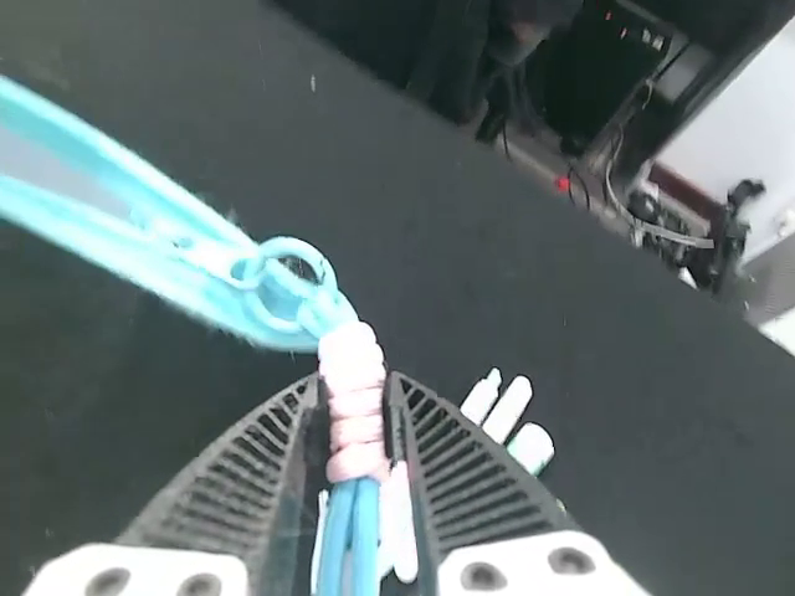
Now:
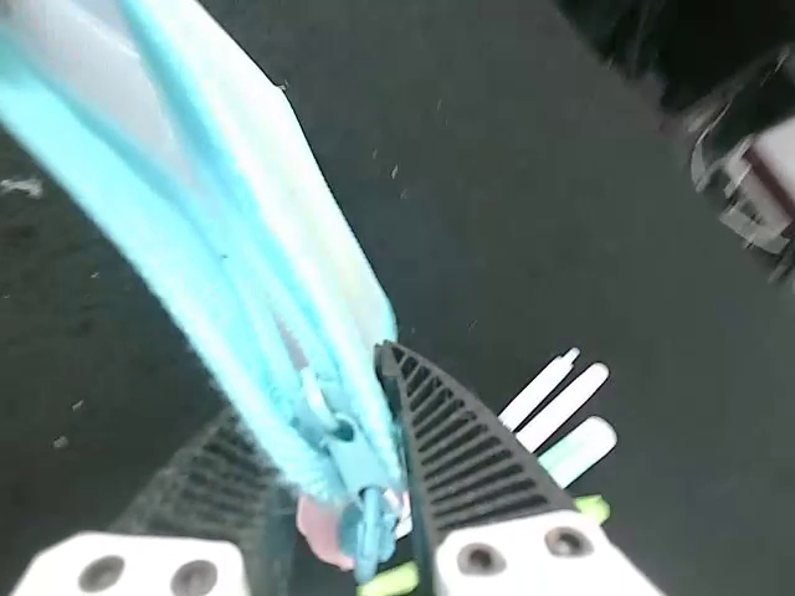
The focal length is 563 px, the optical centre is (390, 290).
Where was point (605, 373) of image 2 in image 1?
[530, 381]
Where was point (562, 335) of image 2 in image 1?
[482, 359]
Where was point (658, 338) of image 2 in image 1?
[569, 338]
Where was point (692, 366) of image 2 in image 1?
[607, 355]
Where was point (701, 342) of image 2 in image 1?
[608, 331]
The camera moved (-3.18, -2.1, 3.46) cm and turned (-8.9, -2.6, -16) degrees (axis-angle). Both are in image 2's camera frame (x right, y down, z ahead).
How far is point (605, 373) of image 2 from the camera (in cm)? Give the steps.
Same point in image 1: (530, 381)
Lens distortion: small
Corrected for the turn = (530, 381) rotated by (8.9, 2.6, 16) degrees = (536, 333)
Shift in x = 536 − 605 = -69 px
Pixels from centre = 536 − 390 = 146 px
Depth = (focal length × move right − pixels from centre × move ahead) / shift = (563 × (-3.18) − 146 × 3.46) / (-69) = (-1790.34 − 505.16) / (-69) = -2295.5 / (-69) = 33.3 cm
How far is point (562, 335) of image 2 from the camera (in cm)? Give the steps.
Same point in image 1: (482, 359)
Lens distortion: small
Corrected for the turn = (482, 359) rotated by (8.9, 2.6, 16) degrees = (497, 299)
Shift in x = 497 − 562 = -65 px
Pixels from centre = 497 − 390 = 107 px
Depth = (focal length × move right − pixels from centre × move ahead) / shift = (563 × (-3.18) − 107 × 3.46) / (-65) = (-1790.34 − 370.22) / (-65) = -2160.56 / (-65) = 33.2 cm
